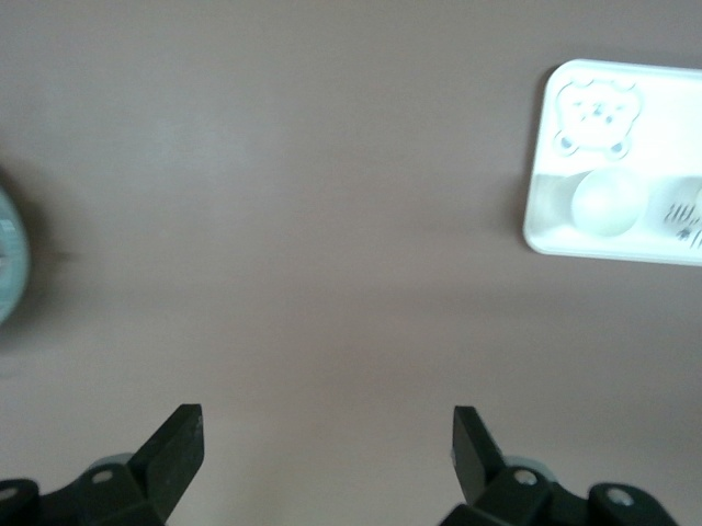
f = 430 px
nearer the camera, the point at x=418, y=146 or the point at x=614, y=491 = point at x=614, y=491
